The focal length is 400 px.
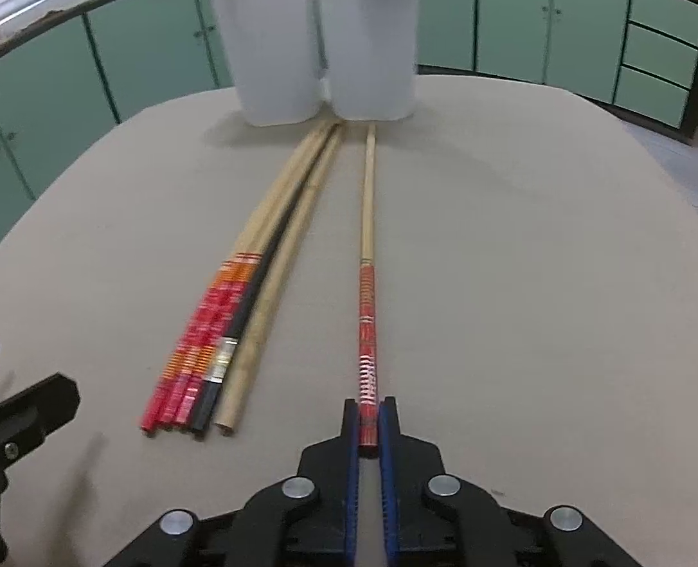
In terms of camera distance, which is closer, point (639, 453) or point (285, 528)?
point (285, 528)

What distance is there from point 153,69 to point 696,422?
1.687 metres

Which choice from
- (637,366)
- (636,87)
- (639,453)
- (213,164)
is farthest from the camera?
(636,87)

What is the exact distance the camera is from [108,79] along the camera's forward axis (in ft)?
3.560

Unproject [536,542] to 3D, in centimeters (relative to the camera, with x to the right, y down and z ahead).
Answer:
(3.6, 5.0, 5.8)

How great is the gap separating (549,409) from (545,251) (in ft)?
0.268

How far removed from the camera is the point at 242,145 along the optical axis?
0.918 feet

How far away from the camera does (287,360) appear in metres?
0.143

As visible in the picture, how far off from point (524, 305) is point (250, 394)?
112 mm

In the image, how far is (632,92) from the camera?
4.425 ft

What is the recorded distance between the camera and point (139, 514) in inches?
4.08

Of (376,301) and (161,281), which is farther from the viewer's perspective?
(161,281)

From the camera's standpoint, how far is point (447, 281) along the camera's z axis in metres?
0.162

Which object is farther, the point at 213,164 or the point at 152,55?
the point at 152,55

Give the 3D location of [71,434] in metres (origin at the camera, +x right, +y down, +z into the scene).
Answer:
(-0.118, 0.060, 0.126)

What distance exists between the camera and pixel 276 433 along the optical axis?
0.123 m

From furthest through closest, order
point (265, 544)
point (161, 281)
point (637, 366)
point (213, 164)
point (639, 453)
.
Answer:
point (213, 164) → point (161, 281) → point (637, 366) → point (639, 453) → point (265, 544)

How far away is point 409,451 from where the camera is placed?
0.292 feet

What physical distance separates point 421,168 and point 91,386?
211mm

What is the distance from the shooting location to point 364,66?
0.252 metres

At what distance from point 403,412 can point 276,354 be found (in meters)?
0.053

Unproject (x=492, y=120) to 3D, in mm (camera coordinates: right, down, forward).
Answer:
(109, -128, 274)

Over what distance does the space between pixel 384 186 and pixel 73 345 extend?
18.7cm
